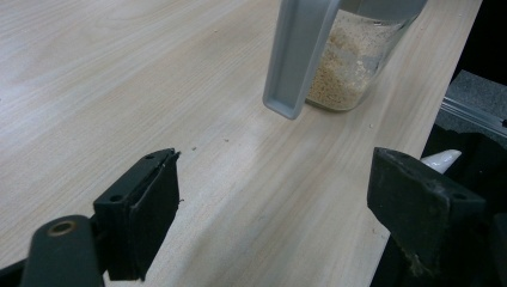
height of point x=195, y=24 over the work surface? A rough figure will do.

Measured up from the work surface, point x=195, y=24 is at 0 inches.

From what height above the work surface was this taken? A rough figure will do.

The camera is 5 inches above the work surface.

